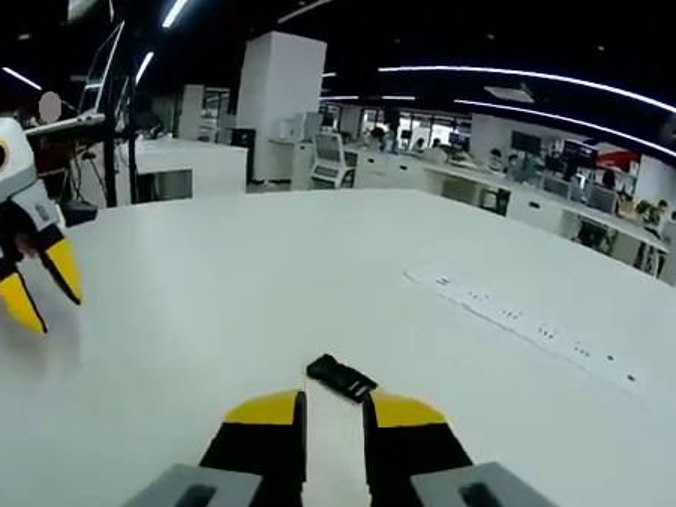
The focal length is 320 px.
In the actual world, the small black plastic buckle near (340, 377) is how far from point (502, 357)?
Close to 0.143 m.
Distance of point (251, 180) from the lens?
I'd say 4.536 m.
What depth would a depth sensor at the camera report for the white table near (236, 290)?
It's about 0.288 m away.
